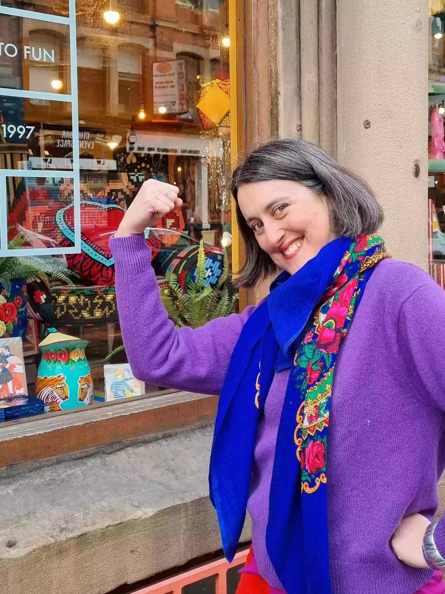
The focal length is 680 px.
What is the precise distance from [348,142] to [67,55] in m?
1.07

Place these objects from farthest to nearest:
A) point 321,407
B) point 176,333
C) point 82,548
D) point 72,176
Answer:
point 72,176 > point 82,548 > point 176,333 > point 321,407

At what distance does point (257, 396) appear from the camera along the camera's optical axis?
150cm

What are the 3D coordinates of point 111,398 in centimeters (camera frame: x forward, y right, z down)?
(263, -42, 37)

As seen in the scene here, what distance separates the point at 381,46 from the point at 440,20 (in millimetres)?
1742

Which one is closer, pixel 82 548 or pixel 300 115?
pixel 82 548

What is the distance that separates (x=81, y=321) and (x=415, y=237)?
1.34 metres

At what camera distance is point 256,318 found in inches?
62.4

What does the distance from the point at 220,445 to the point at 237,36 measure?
1807mm

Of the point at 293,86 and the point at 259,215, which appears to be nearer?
the point at 259,215

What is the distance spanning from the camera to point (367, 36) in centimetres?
237

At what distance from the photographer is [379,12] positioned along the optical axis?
7.69 ft

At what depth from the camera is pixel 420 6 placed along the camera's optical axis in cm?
240

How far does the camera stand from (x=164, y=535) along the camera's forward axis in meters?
2.19

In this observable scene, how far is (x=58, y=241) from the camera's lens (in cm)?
245

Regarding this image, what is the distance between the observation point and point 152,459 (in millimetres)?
2429

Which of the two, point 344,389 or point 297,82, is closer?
point 344,389

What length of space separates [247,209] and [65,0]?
1430 mm

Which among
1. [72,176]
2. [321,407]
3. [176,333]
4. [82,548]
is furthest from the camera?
[72,176]

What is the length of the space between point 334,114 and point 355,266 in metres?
1.35

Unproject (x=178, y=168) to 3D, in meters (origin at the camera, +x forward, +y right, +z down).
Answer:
(3.04, -0.20, -0.58)

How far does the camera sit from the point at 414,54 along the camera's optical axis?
2.42 meters

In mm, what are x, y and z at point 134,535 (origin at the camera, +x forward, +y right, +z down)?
(2128, -262, 709)
